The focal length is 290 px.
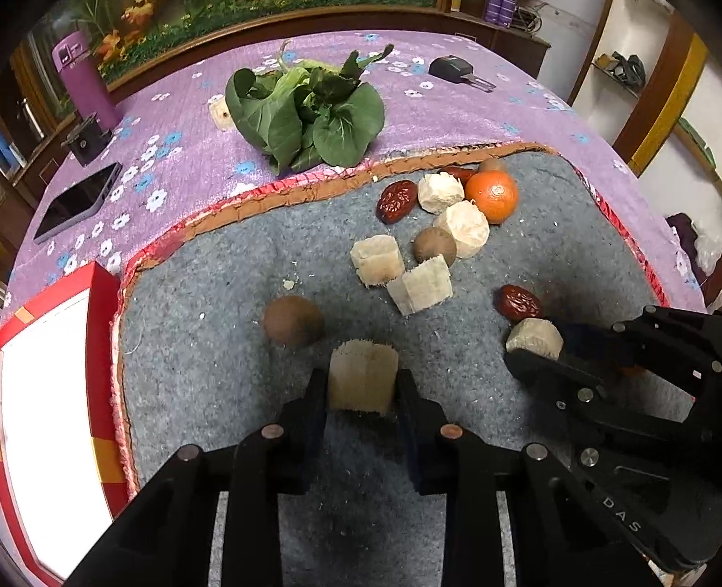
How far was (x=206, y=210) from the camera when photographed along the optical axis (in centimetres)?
15.9

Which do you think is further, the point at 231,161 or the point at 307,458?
the point at 231,161

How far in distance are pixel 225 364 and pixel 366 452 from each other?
7.9 cm

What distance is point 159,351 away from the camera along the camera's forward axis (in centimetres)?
12.6

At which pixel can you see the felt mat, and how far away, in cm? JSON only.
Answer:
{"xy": [202, 361], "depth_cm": 12.7}

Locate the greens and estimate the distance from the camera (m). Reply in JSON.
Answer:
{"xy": [309, 114], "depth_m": 0.181}

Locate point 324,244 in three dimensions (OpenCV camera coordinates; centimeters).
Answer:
(-2.0, -2.7, 15.7)

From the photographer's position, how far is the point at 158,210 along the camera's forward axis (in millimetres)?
182

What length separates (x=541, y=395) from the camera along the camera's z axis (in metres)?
0.10

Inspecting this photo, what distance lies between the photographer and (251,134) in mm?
144

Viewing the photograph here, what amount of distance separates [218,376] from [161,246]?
0.10 meters

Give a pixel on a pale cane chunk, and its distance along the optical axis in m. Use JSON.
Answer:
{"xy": [363, 382], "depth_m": 0.102}

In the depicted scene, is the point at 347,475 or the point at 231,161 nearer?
the point at 347,475

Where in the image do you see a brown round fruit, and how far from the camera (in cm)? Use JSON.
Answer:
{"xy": [293, 320], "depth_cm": 12.0}

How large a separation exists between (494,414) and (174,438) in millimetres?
160

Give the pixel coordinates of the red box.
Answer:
(44, 408)

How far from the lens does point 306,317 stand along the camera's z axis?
0.404 ft

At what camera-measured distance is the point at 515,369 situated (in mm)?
123

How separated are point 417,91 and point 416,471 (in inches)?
13.37

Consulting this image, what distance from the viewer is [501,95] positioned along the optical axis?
0.897 ft

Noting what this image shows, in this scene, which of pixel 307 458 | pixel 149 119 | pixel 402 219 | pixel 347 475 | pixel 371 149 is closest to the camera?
pixel 307 458

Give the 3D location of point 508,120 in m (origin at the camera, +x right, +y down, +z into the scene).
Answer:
(0.161, -0.191, 0.242)
